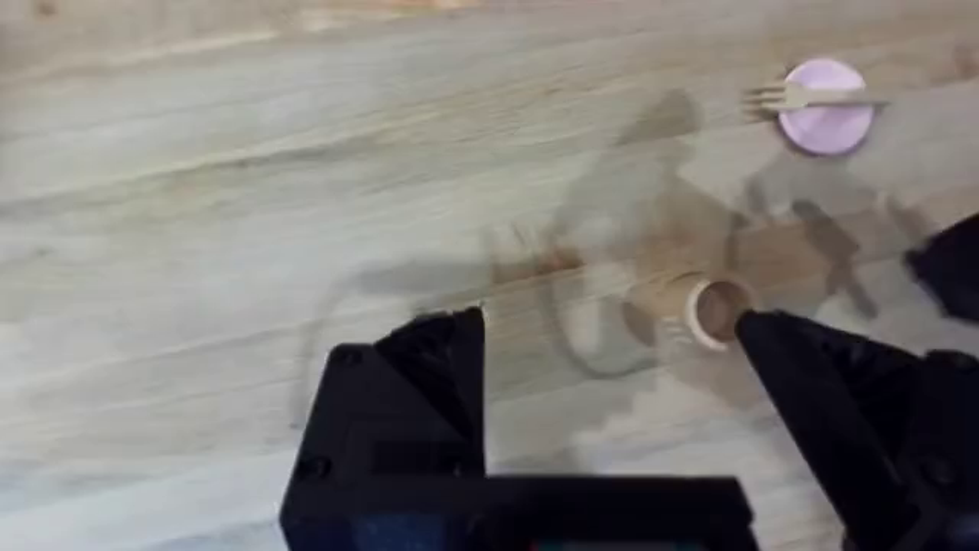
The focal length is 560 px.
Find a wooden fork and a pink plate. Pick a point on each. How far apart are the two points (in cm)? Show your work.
Wooden fork: pixel (780, 97), depth ≈ 45.1 cm
Pink plate: pixel (828, 130), depth ≈ 46.0 cm
Difference across the image ≈ 5.1 cm
Depth difference = 46.0 − 45.1 = 0.9 cm
Total distance = √(difference across the image² + depth difference²) = √(5.1² + 0.9²) = 5.2 cm
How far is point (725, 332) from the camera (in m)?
0.419
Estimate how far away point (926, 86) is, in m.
0.475
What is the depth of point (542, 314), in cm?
44.6
